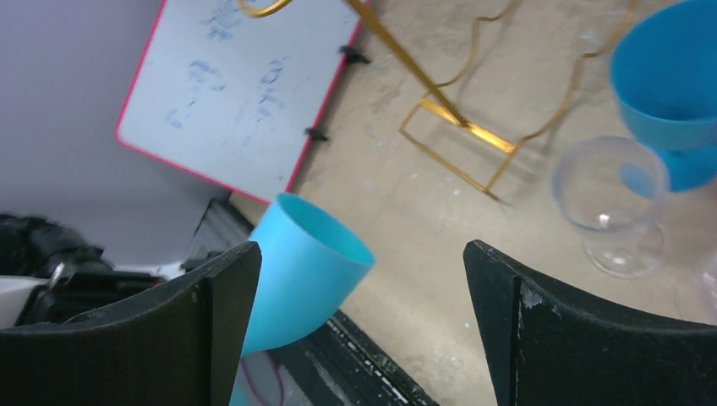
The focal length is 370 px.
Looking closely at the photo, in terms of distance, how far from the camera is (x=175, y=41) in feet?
1.931

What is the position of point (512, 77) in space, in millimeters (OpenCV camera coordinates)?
(188, -168, 466)

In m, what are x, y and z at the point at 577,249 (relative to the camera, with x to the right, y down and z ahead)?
(0.220, 0.042, 0.378)

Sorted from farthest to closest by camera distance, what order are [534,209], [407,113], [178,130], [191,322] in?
[178,130]
[407,113]
[534,209]
[191,322]

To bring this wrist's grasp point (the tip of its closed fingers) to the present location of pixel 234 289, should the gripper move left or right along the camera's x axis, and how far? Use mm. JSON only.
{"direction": "left", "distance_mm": 41}

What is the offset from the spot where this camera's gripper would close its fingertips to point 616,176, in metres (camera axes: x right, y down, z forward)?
(0.144, -0.034, 0.057)

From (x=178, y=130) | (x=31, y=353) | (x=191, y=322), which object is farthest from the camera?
(x=178, y=130)

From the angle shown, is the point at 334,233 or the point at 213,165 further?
the point at 213,165

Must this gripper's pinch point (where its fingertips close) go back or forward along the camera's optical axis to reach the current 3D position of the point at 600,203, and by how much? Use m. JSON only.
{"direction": "forward", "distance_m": 0.064}

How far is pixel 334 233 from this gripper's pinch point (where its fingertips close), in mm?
133

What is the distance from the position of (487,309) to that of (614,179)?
14.2cm

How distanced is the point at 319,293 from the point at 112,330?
166 mm

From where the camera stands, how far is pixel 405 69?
0.579m

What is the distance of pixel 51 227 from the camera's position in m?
0.341

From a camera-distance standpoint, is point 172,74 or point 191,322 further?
point 172,74

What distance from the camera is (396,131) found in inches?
22.09

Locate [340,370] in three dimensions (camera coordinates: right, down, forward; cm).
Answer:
(-3.6, 22.8, 51.8)

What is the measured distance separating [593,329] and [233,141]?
0.635 metres

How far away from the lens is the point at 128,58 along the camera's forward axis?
2.056ft

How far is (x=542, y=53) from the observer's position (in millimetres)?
450

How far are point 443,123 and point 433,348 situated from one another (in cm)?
29.8

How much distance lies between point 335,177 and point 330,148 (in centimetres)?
5.8

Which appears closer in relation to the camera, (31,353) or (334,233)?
(31,353)

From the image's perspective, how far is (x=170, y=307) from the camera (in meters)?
0.082

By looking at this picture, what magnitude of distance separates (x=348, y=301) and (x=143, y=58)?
0.507 metres

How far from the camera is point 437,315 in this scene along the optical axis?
0.454 metres

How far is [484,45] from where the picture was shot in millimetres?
502
